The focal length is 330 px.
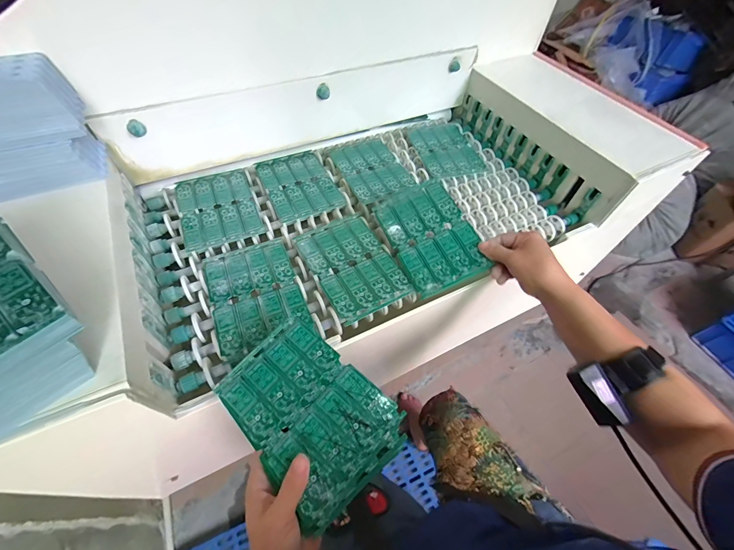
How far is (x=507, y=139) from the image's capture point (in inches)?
27.66

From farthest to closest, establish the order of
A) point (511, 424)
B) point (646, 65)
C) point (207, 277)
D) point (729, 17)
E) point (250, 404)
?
point (646, 65) > point (729, 17) > point (511, 424) > point (207, 277) > point (250, 404)

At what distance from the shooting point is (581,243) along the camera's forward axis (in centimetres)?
79.4

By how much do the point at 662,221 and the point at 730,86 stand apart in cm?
83.5

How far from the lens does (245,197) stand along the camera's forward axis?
57.1 cm

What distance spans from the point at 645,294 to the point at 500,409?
3.478ft

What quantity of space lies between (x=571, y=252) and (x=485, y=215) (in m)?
0.381

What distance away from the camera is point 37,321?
237mm

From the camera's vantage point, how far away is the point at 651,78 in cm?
200.4

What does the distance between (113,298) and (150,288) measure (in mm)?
117

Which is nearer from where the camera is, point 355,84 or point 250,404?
point 250,404

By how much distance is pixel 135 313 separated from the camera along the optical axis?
0.371 m

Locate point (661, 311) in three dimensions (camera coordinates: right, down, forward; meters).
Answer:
(1.458, 0.181, 1.622)

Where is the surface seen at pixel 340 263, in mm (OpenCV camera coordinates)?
(-40, -17, 497)

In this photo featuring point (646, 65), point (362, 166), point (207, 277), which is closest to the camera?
point (207, 277)

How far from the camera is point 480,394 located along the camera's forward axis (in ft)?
4.534

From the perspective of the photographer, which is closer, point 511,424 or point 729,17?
point 511,424

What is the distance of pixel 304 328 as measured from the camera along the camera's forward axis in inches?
15.51

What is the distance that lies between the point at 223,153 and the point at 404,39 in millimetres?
636

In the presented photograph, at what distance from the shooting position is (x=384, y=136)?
2.375 feet

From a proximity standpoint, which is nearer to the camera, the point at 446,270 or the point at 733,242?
the point at 446,270

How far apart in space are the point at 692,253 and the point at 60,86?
2581mm

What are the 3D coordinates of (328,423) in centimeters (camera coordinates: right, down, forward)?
(-4.0, 15.5, 34.1)
